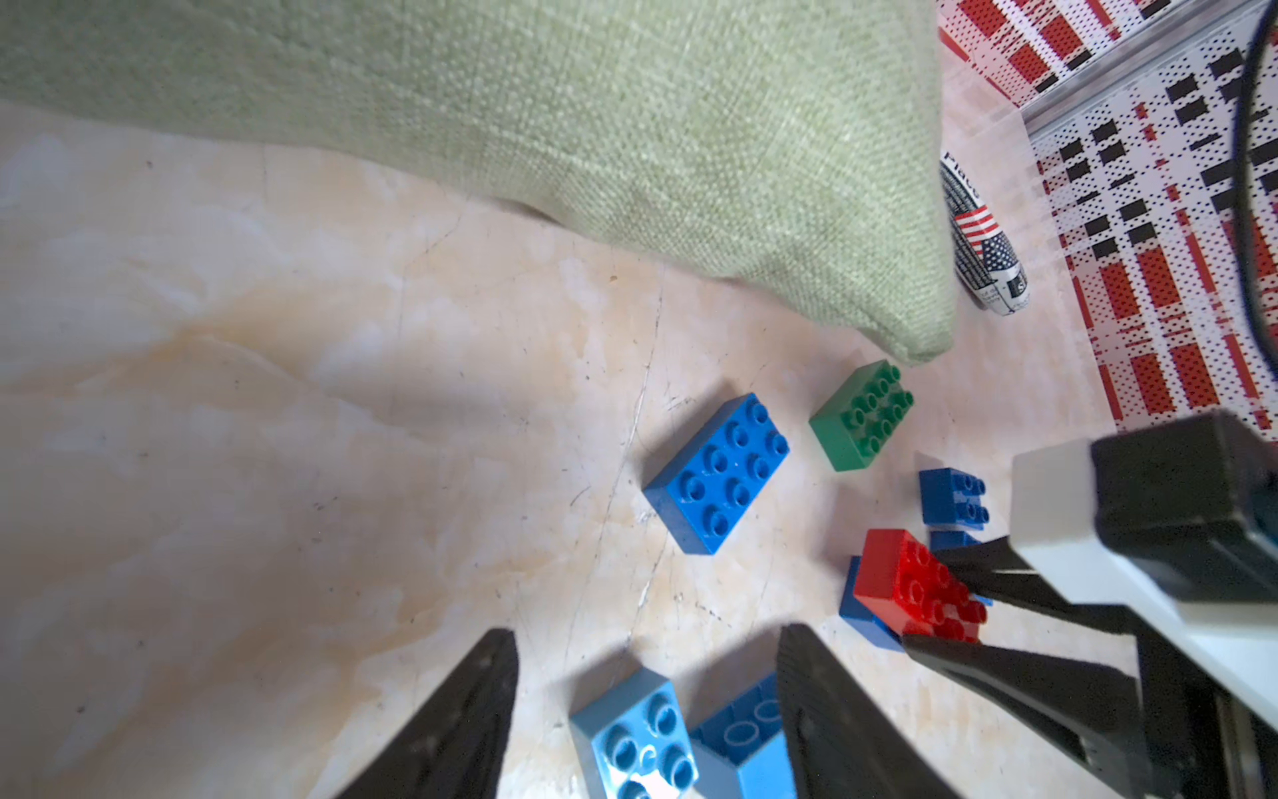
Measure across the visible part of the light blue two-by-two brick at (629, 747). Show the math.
Real size ≈ 3.0 cm
Endpoints: (595, 763), (684, 722)
Apparent size = √((684 - 595)² + (763 - 722)²) = 98 px
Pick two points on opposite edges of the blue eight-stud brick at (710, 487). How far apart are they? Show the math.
Real size ≈ 6.7 cm
Endpoints: (669, 531), (773, 422)
Apparent size = √((773 - 669)² + (531 - 422)²) = 151 px
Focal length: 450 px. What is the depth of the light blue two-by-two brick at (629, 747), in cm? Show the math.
Distance = focal length · real size / apparent size = 450 · 3.0 / 98 = 13.8 cm
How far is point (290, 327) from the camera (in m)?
0.136
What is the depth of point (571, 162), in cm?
10.4
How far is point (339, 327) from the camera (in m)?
0.142
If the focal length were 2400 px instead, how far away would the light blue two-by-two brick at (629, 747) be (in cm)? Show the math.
Distance = focal length · real size / apparent size = 2400 · 3.0 / 98 = 73.5 cm
